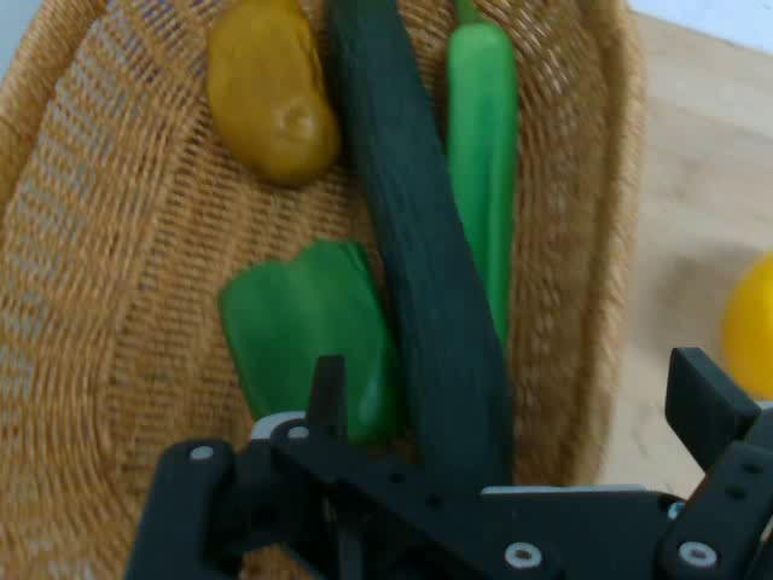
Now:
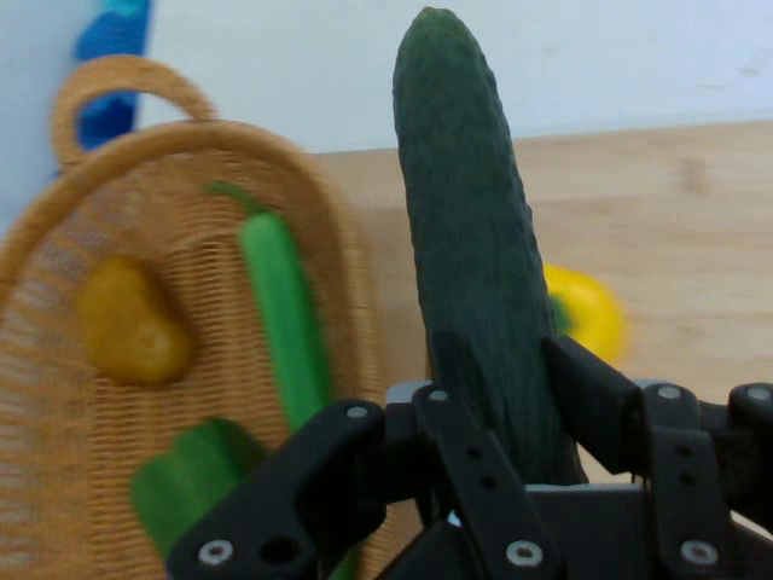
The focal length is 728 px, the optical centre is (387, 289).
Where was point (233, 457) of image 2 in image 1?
[367, 308]
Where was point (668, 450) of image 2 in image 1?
on the gripper
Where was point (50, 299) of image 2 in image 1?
[169, 17]
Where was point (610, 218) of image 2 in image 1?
out of view
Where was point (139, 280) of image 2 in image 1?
[305, 38]
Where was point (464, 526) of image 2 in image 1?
on the gripper
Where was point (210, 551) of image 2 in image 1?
on the gripper
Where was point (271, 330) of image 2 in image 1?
[463, 171]
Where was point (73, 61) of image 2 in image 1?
out of view
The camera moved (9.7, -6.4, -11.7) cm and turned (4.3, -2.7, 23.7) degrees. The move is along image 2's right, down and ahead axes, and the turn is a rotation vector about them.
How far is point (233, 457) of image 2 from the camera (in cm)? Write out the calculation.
Match in image 1: (367, 308)
Lens distortion: small
With the camera's turn undone = (367, 308) rotated by (-4.3, 2.7, -23.7) degrees = (421, 361)
Parallax in x = 421 - 233 = 188 px
Pixels from centre = 421 - 387 = 34 px
Depth = (focal length × move right - pixels from centre × move ahead) / parallax = (728 × 9.7 - 34 × (-11.7)) / 188 = (7061.6 - (-397.8)) / 188 = 7459.4 / 188 = 39.7 cm
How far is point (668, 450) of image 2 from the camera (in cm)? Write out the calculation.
Match in image 1: it moves with the camera, so can't triangulate
Depth ≈ 11.9 cm
